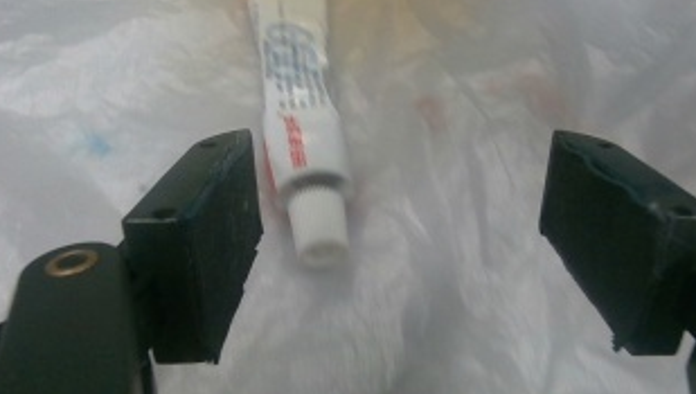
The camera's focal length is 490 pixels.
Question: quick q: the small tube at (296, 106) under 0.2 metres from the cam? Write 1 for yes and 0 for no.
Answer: 1

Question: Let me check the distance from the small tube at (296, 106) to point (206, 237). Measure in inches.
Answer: 3

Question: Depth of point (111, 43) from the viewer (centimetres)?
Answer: 17

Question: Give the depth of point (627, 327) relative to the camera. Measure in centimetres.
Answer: 8

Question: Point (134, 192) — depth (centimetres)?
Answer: 14

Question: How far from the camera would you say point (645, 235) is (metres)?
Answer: 0.07

